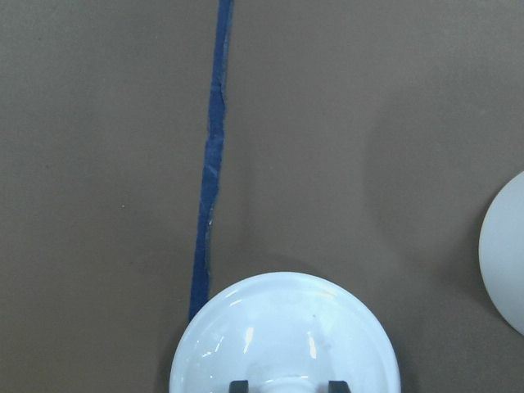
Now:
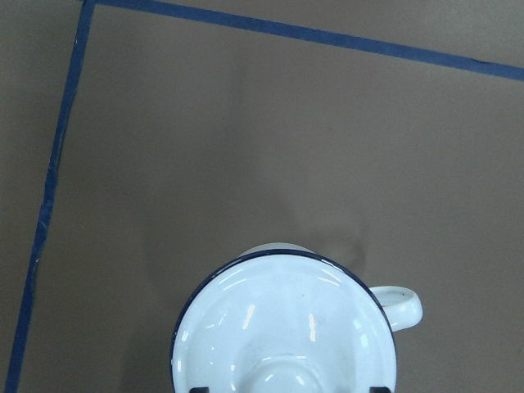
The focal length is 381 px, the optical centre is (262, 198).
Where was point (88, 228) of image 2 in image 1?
[279, 169]
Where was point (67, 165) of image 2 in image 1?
[239, 82]
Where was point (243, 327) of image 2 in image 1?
moved
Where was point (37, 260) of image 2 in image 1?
[209, 223]
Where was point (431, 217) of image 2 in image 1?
out of view
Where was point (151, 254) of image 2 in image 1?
[375, 195]
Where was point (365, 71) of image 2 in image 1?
out of view
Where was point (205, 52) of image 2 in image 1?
out of view
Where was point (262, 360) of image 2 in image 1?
moved
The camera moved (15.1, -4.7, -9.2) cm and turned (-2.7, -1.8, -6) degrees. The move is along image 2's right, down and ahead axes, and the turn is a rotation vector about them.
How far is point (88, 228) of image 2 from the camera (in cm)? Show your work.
In image 1: (279, 169)
Lens distortion: small
Without the rotation = (279, 169) rotated by (2.7, 1.8, 6) degrees = (295, 153)
Disparity in x = 295 - 88 = 207 px
Pixels from centre = 295 - 262 = 33 px
Depth = (focal length * move right - pixels from centre * move ahead) / disparity = (381 * 15.1 - 33 * (-9.2)) / 207 = (5753.1 - (-303.6)) / 207 = 6056.7 / 207 = 29.3 cm
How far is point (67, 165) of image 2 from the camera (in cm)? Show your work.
In image 1: (239, 82)
Lens distortion: small
Without the rotation = (239, 82) rotated by (2.7, 1.8, 6) degrees = (264, 61)
Disparity in x = 264 - 67 = 197 px
Pixels from centre = 264 - 262 = 2 px
Depth = (focal length * move right - pixels from centre * move ahead) / disparity = (381 * 15.1 - 2 * (-9.2)) / 197 = (5753.1 - (-18.4)) / 197 = 5771.5 / 197 = 29.3 cm
